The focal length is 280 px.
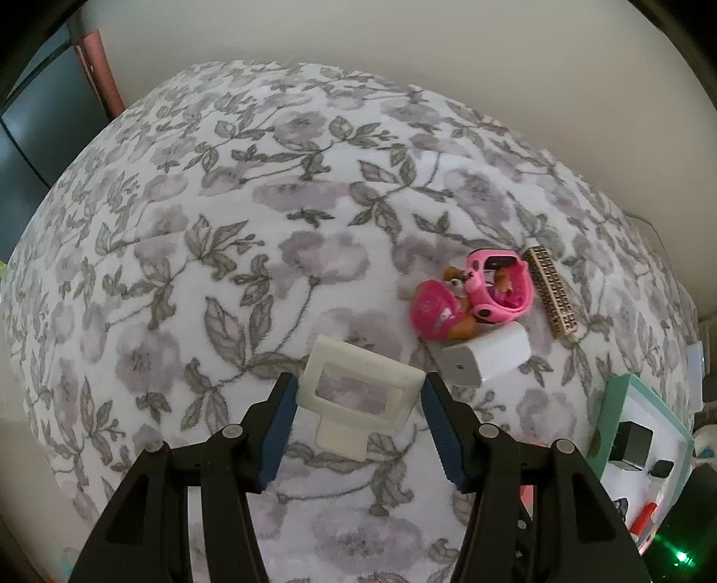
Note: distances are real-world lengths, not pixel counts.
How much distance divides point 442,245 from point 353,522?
211 mm

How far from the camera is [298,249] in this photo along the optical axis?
0.199 meters

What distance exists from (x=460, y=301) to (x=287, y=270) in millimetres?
121

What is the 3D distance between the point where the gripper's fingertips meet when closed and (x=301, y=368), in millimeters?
55

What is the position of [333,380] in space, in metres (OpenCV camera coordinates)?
(-0.015, 0.045, 0.170)

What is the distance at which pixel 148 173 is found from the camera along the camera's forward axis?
9.18 inches

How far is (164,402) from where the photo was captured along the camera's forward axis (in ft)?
0.510

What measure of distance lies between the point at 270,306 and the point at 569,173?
1.338ft

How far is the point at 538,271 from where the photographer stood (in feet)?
0.634

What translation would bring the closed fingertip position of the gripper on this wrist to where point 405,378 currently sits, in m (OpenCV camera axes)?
(0.021, -0.005, -0.018)

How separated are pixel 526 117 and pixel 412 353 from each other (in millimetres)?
390

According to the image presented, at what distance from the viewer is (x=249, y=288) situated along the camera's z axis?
7.39 inches

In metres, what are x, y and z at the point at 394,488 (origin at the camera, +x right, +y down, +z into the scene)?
(0.023, 0.115, 0.148)

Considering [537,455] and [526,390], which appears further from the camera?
[526,390]

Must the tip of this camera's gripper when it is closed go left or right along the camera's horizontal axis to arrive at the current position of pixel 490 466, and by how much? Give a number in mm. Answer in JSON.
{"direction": "right", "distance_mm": 35}

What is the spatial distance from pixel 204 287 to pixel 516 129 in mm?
434

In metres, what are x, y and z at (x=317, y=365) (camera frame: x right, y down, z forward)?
(-0.016, 0.024, 0.112)

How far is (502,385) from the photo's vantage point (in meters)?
0.173

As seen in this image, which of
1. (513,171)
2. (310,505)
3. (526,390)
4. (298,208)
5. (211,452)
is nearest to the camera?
(211,452)

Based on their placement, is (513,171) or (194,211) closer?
(194,211)

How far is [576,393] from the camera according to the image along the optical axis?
17.0 centimetres

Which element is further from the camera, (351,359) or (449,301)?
(449,301)

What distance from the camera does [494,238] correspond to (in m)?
0.213

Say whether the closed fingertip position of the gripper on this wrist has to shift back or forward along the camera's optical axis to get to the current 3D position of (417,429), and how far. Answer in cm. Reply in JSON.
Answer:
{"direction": "forward", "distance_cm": 3.1}

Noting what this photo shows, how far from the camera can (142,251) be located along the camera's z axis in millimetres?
195

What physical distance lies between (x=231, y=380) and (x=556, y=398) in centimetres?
24.4

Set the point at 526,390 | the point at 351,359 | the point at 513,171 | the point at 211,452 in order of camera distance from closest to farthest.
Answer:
the point at 211,452 → the point at 351,359 → the point at 526,390 → the point at 513,171
